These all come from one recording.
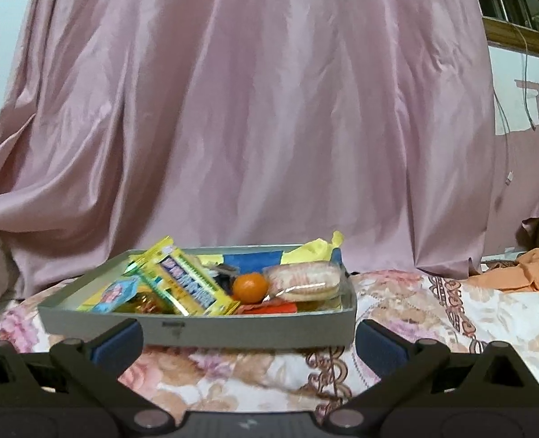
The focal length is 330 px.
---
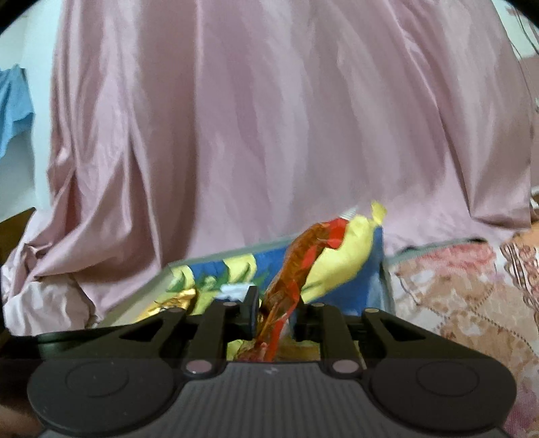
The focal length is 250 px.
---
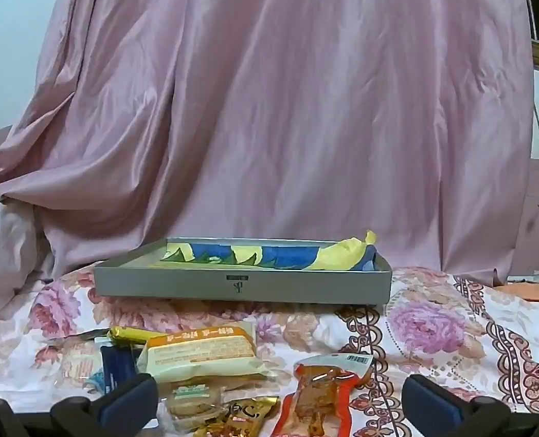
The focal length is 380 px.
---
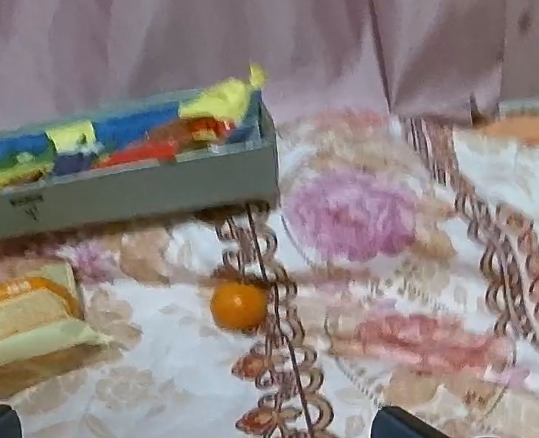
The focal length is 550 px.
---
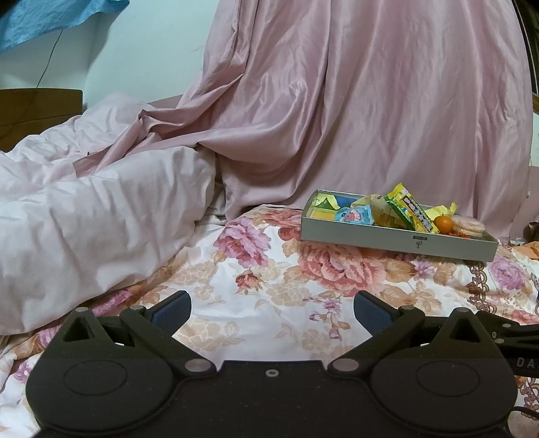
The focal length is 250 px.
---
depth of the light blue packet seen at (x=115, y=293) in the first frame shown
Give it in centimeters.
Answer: 35.4 cm
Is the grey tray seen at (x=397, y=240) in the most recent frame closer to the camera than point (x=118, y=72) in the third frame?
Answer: yep
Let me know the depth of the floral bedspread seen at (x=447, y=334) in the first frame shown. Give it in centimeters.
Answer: 28.2 cm
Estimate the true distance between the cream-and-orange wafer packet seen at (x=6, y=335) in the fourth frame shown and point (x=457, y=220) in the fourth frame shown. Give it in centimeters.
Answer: 30.0 cm
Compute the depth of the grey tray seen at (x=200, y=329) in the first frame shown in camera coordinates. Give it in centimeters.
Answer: 28.8 cm
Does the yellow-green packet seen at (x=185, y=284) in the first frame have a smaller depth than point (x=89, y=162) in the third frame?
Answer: yep
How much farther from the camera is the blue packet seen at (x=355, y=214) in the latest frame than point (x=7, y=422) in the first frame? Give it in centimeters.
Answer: 37.0 cm
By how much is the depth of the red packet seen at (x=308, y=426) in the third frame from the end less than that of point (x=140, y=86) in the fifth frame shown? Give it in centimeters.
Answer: 55.2 cm
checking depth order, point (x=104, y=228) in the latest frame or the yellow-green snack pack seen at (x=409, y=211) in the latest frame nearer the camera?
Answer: point (x=104, y=228) in the latest frame
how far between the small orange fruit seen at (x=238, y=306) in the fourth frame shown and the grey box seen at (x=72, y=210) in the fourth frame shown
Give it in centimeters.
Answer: 12.7 cm
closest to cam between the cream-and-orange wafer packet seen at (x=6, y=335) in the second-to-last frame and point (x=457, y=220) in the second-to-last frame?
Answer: the cream-and-orange wafer packet seen at (x=6, y=335) in the second-to-last frame
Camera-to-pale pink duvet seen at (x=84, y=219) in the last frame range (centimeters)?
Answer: 23.3 cm
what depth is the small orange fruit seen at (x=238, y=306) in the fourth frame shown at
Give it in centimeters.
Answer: 34.5 cm
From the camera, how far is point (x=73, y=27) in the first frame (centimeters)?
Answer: 53.8 cm
